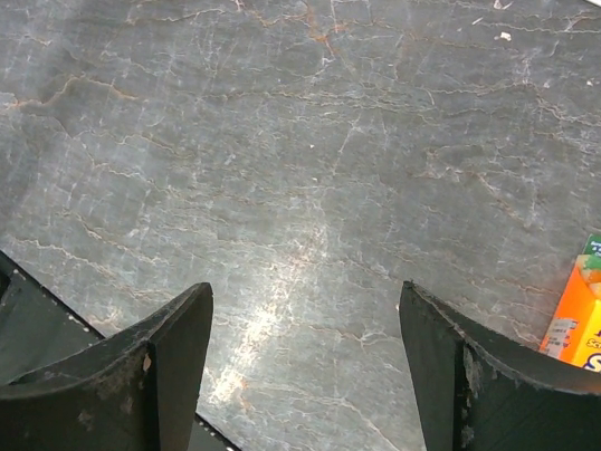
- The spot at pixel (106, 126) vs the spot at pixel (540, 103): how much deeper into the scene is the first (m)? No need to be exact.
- The spot at pixel (106, 126) is 0.10 meters farther back.
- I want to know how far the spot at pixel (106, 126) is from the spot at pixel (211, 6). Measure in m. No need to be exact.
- I'd say 0.14 meters.
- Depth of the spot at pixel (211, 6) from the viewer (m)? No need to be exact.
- Its depth is about 0.38 meters.
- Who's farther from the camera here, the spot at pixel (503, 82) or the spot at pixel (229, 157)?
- That would be the spot at pixel (229, 157).
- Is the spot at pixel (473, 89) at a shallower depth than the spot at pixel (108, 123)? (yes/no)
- yes
